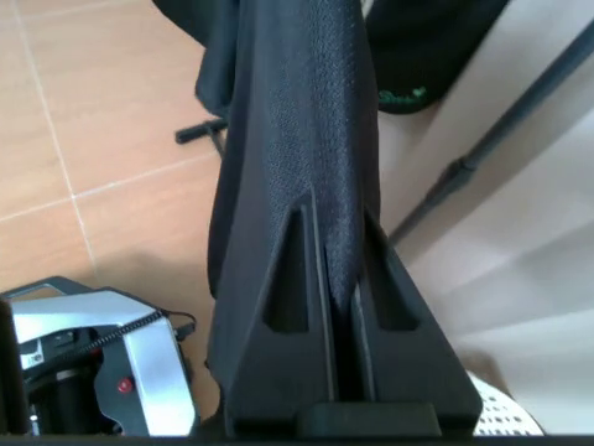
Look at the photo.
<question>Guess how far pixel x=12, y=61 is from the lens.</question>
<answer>1371 millimetres</answer>
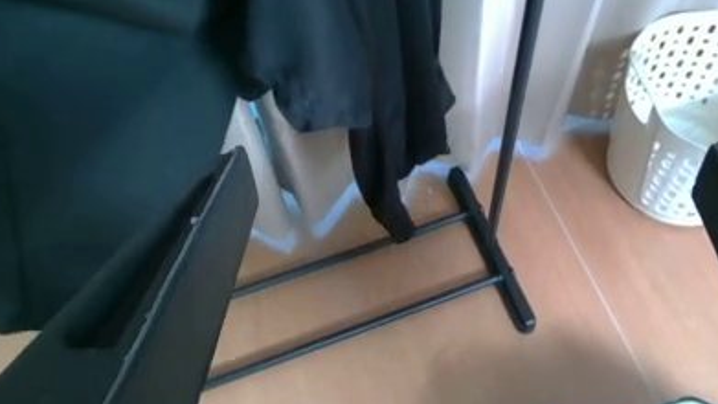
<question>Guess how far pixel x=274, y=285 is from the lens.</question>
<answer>1311 millimetres</answer>
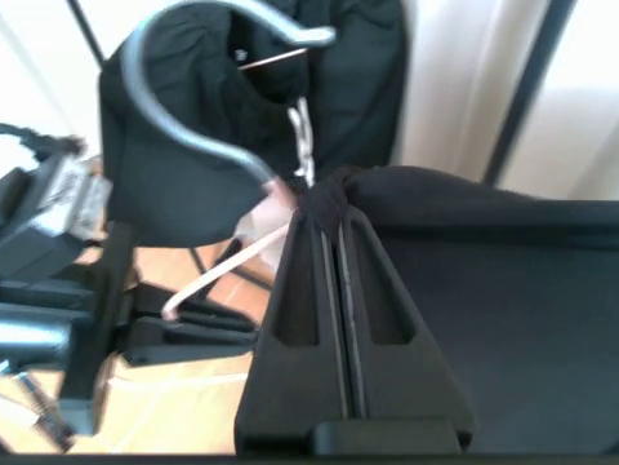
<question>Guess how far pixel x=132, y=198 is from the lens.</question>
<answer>666 millimetres</answer>
